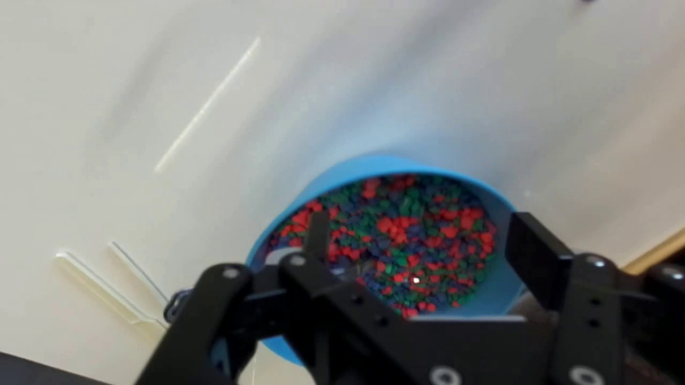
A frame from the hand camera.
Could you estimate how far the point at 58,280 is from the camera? 0.289 metres.
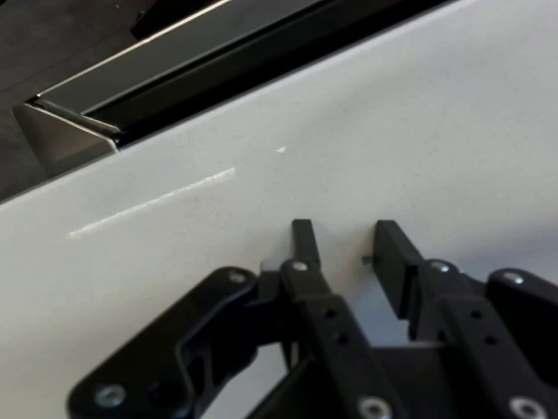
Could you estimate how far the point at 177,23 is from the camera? 0.201 metres.
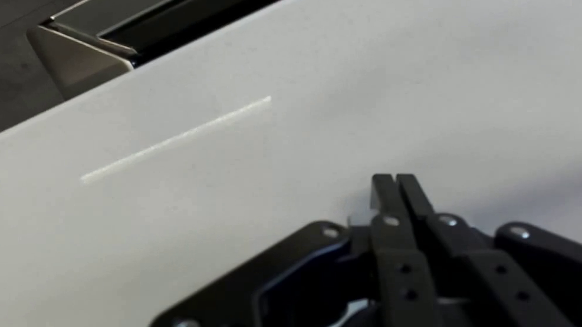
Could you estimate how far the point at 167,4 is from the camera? 0.225 metres.
